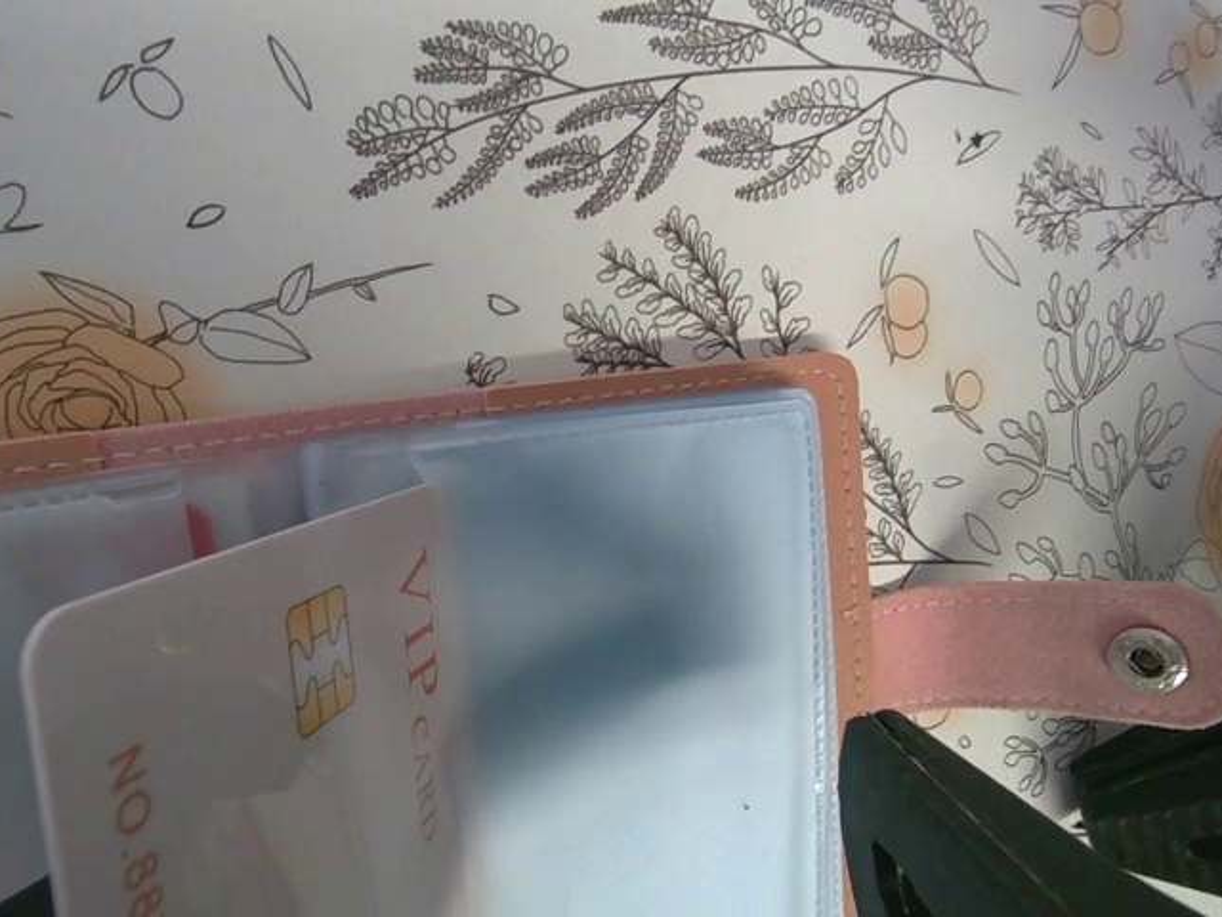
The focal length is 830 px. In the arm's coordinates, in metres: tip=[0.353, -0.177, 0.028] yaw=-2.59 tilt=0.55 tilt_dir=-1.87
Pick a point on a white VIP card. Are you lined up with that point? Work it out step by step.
White VIP card: at (243, 682)
Where the gripper would land: (547, 707)
Gap right in the image ≈ -0.038 m
Gap up in the image ≈ 0.017 m
Image right, in the arm's axes = (cos(yaw), sin(yaw)) = (cos(-2.59), sin(-2.59)) = (-0.852, -0.524)
Image up, in the arm's axes = (-sin(yaw), cos(yaw)) = (0.524, -0.852)
Move = gap right × image right + gap up × image up = -0.038 × (-0.852, -0.524) + 0.017 × (0.524, -0.852) = (0.041, 0.005) m
Target = tip + move = (0.353, -0.177) + (0.041, 0.005) = (0.394, -0.172) m
Length of the move = √(0.041² + 0.005²) = 0.041 m
Lined up (within 0.02 m)? 0.041 ≥ 0.02, so no
